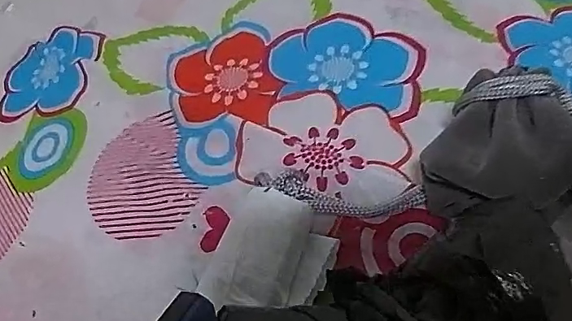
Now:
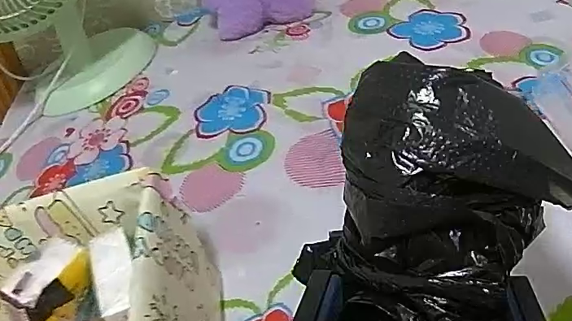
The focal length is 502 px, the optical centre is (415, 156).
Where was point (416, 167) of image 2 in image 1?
moved
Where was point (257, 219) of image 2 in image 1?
[36, 298]
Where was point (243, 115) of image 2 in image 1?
[60, 80]
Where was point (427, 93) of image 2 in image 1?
moved
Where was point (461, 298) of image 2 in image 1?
moved
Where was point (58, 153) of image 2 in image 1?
out of view
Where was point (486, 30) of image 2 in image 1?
out of view
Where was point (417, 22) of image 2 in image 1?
out of view
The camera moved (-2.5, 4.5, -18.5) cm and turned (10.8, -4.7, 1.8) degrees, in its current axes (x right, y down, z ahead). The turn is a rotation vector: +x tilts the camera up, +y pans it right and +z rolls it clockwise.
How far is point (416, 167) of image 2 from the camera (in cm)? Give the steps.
In image 1: it moved, so can't triangulate
Estimated depth ≈ 10.2 cm
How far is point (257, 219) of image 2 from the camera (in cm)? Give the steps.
In image 1: (36, 298)
Lens distortion: too large to triangulate
Estimated depth ≈ 33.2 cm
